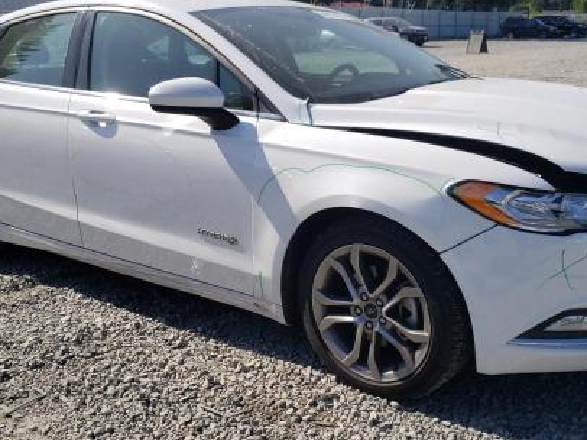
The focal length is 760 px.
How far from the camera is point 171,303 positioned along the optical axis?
13.8 feet

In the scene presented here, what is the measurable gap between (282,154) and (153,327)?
129cm

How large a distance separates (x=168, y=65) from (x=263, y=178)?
0.87 m

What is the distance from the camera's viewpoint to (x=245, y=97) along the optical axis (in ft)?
11.1

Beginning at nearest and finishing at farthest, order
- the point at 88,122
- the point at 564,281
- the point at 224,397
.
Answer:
the point at 564,281 < the point at 224,397 < the point at 88,122

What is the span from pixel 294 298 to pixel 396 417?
0.67 meters

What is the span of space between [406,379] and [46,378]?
159cm

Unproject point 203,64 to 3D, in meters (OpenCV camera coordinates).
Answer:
(-0.42, -0.72, 3.52)

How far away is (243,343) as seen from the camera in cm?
371

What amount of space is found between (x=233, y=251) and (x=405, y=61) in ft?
4.96

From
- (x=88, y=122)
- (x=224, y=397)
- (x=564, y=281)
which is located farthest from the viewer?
(x=88, y=122)

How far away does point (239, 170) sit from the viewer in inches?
129

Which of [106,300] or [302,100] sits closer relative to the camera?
[302,100]

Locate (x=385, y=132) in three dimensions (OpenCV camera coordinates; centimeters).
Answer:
(37, -35, 302)

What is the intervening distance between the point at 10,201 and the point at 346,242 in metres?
2.24

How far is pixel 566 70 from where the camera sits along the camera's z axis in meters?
20.3

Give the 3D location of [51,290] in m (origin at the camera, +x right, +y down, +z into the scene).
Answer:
(-1.41, 0.41, 4.43)

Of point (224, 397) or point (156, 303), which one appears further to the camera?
point (156, 303)

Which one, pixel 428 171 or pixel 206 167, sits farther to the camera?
pixel 206 167

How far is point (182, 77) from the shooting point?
3522 mm

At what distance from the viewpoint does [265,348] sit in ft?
12.0

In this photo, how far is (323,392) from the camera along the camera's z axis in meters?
3.22

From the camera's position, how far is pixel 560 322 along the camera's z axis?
2.74m
